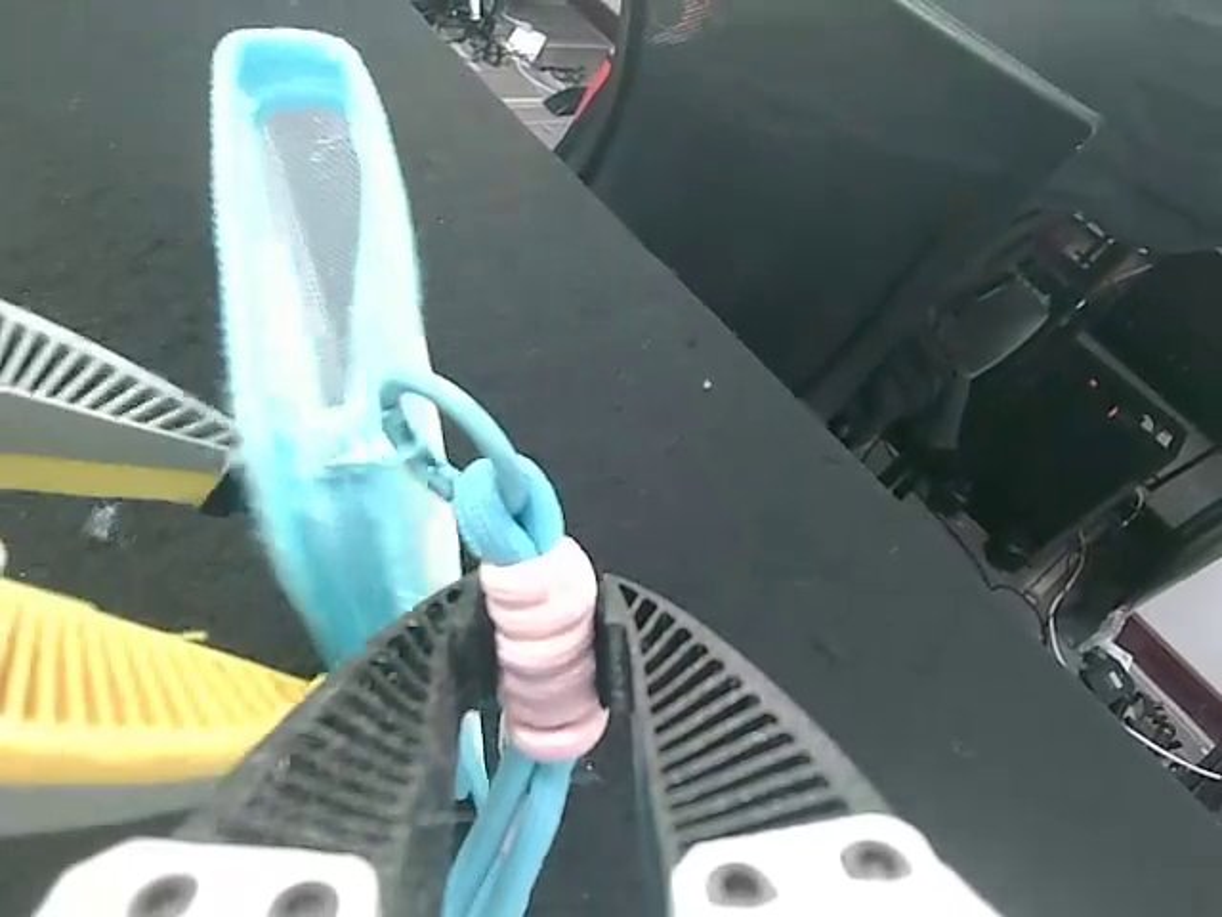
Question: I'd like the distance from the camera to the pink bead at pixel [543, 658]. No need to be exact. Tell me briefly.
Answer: About 12 cm from the camera.

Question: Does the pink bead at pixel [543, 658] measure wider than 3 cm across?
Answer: nope

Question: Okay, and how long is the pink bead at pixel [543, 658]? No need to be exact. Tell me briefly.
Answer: Estimated 3 cm.

